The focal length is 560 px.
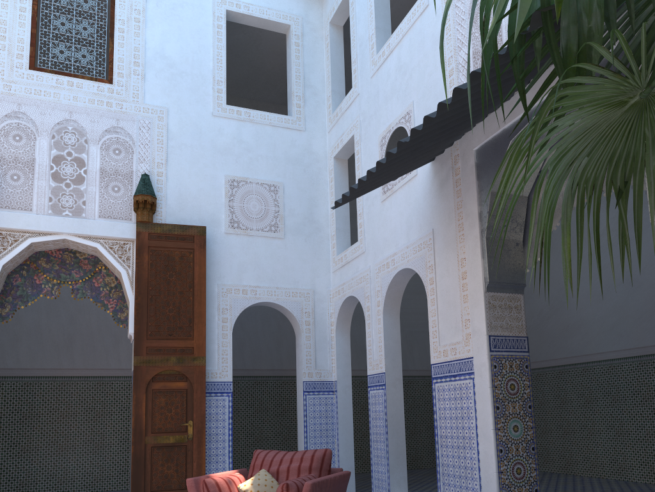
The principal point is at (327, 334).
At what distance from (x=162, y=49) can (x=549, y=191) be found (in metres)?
4.39

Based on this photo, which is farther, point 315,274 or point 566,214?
point 315,274

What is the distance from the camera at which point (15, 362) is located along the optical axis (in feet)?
20.7

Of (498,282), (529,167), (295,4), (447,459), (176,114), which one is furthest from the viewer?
(295,4)

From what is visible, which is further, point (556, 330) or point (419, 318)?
point (419, 318)

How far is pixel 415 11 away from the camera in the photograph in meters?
3.99

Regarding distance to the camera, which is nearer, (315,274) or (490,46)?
(490,46)

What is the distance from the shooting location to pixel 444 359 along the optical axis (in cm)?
353

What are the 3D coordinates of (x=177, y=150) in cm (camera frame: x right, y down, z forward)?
(-133, -163, 499)

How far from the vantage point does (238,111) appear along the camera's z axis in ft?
17.2

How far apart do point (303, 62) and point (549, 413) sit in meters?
5.04

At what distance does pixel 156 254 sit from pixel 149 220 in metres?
0.29

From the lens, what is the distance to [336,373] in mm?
5163

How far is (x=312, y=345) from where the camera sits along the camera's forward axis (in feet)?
17.0

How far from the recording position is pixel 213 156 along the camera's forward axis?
201 inches

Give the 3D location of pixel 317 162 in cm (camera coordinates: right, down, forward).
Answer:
(-10, -168, 549)

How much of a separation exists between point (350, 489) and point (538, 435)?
338 centimetres

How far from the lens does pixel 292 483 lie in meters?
2.98

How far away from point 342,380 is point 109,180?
8.71ft

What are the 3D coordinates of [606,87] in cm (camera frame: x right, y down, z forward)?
(84, -74, 169)

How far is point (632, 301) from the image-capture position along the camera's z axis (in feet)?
19.8

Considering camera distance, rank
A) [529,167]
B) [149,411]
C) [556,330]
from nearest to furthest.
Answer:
[529,167], [149,411], [556,330]

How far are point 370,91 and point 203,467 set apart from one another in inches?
133
